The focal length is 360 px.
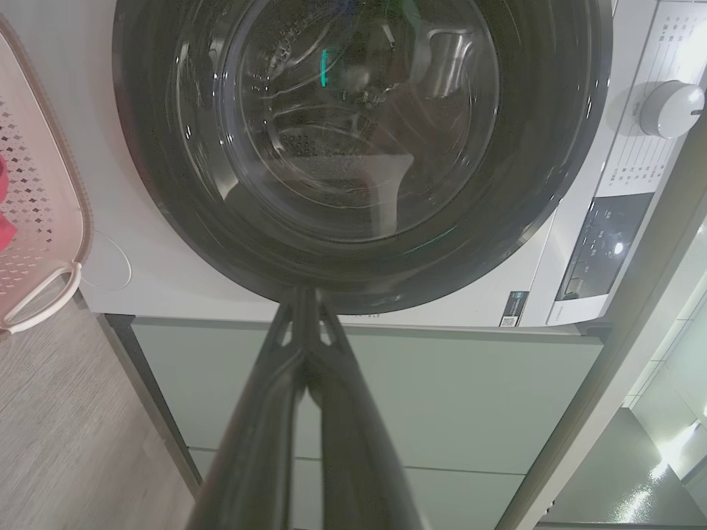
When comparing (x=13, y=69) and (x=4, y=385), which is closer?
(x=13, y=69)

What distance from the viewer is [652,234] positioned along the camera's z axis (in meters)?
0.514

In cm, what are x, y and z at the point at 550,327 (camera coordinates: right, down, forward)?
(31.0, 9.9, 59.2)

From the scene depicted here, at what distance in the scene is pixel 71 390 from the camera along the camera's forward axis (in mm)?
575

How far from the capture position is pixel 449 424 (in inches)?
28.32

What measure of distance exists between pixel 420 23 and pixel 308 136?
6.62 inches

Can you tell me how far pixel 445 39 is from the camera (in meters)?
0.384

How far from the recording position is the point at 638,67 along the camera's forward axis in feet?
1.265

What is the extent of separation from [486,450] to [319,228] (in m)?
0.607

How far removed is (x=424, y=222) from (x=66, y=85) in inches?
17.98

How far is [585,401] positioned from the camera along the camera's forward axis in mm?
674

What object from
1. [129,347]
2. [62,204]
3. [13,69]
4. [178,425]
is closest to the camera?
[13,69]

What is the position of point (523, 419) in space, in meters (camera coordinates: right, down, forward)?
(0.323, 0.293, 0.698)

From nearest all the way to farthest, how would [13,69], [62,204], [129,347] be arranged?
[13,69], [62,204], [129,347]

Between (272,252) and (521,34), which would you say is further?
(272,252)

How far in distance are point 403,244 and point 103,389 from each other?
65.3cm

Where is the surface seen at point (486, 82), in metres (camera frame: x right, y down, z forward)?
(0.138, -0.191, 0.396)

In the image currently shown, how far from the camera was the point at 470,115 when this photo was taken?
406 mm

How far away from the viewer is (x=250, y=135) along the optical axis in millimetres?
449

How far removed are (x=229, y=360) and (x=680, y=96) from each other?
0.713 metres

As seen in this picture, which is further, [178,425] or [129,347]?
[178,425]

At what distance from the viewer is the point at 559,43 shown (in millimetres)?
341

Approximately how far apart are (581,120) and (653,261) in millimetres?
285
